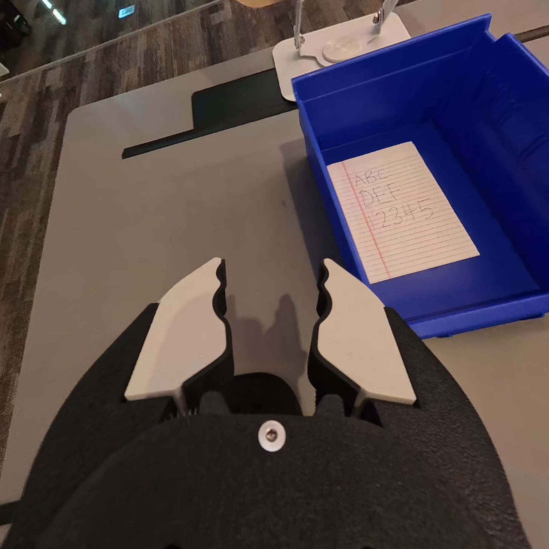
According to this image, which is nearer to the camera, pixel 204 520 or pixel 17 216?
pixel 204 520

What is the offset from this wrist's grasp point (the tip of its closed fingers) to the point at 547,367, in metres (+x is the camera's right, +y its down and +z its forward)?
(0.263, 0.097, 0.077)

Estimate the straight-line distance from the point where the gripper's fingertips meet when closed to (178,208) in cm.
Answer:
27.4

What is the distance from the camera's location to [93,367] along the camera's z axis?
67 millimetres

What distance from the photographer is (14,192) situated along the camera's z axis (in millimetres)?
1595

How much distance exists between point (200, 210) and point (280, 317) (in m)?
0.202

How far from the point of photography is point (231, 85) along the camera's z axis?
42.6cm

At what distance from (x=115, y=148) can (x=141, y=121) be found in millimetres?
72

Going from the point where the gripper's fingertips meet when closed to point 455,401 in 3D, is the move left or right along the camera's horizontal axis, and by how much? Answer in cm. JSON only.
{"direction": "right", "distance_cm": 4.8}

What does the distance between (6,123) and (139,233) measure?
109.75 inches

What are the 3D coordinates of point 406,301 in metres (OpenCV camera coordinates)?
(0.149, 0.031, 0.260)

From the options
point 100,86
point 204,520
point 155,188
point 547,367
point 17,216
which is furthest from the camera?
point 100,86

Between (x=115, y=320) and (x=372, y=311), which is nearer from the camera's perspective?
(x=372, y=311)

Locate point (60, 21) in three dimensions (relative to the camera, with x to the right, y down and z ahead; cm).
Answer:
(-215.8, -255.0, 232.5)

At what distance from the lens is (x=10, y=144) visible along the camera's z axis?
1786 millimetres

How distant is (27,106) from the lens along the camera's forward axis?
191.7 centimetres

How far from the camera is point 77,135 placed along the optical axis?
1.490 feet

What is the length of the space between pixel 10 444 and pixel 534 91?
0.683 m

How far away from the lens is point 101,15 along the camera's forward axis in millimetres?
2214

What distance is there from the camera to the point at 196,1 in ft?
6.482

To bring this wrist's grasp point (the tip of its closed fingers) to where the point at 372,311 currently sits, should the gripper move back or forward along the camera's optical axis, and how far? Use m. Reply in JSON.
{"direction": "back", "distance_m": 0.054}

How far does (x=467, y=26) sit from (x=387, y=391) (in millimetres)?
382

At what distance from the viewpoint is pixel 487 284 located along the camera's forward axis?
0.252 meters

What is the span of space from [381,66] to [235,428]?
0.363 metres

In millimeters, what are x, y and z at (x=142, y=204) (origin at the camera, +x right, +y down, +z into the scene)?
(-211, -112, 370)

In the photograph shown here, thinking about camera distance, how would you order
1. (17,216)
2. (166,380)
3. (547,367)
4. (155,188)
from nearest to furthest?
(166,380) < (547,367) < (155,188) < (17,216)
